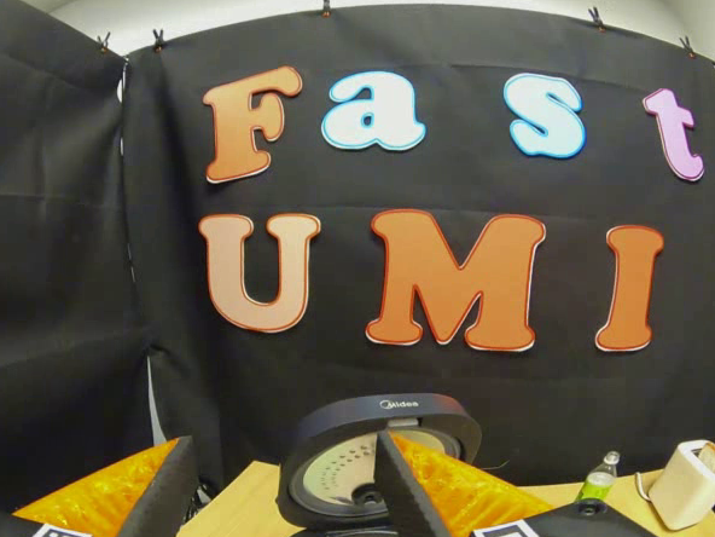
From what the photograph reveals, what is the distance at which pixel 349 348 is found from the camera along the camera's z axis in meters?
0.86

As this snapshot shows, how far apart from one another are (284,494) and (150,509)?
359mm

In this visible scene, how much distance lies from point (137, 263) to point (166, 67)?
707 millimetres

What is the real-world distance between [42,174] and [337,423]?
2.868ft

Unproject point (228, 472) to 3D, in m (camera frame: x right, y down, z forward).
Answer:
(-0.398, 0.781, 1.078)

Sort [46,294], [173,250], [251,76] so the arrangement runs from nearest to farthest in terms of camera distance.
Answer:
[46,294], [251,76], [173,250]

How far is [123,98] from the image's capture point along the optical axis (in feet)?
3.09

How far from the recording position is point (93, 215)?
82.6cm

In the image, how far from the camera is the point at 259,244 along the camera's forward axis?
35.40 inches

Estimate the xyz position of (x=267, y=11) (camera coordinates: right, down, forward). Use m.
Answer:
(-0.214, -0.869, 0.886)

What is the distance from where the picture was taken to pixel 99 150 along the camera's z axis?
85.8 cm

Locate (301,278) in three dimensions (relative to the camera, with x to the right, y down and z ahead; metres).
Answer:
(-0.128, 0.027, 0.877)

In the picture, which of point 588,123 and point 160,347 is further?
point 160,347

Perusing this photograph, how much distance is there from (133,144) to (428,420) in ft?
3.64

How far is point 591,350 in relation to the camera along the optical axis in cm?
73.8

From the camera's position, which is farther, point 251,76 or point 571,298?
point 251,76

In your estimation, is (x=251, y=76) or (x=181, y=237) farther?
(x=181, y=237)

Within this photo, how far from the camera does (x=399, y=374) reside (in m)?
0.84

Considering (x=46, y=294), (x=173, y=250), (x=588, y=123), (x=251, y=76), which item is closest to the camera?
(x=46, y=294)

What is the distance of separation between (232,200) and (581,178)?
2.733 feet

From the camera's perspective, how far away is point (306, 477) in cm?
37.2

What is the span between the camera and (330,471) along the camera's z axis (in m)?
0.38

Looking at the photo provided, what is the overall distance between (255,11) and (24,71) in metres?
0.69
